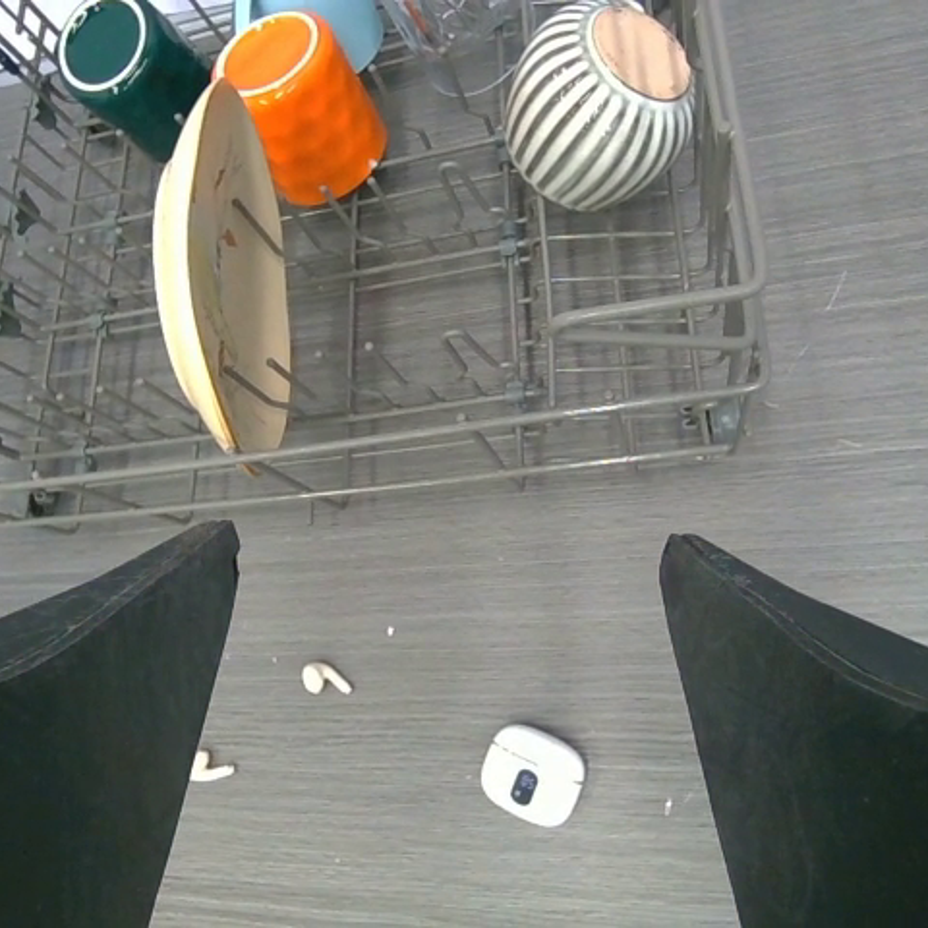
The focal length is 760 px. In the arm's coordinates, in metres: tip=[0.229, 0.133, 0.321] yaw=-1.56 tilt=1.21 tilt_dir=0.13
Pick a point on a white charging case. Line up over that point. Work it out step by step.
White charging case: at (530, 772)
Going straight down, the gripper lands at: (615, 655)
Error right in the picture ~ -0.046 m
Error up in the picture ~ -0.061 m
Picture right, in the arm's axes = (cos(yaw), sin(yaw)) = (cos(-1.56), sin(-1.56)) = (0.011, -1.000)
Picture up, in the arm's axes = (-sin(yaw), cos(yaw)) = (1.000, 0.011)
Move = error right * picture right + error up * picture up = -0.046 * (0.011, -1.000) + (-0.061) * (1.000, 0.011) = (-0.062, 0.045) m
Target = tip + move = (0.229, 0.133) + (-0.062, 0.045) = (0.167, 0.178) m
Distance to move = sqrt((-0.062)**2 + 0.045**2) = 0.077 m
Lined up before moving (within 0.02 m)? 0.077 >= 0.02, so no
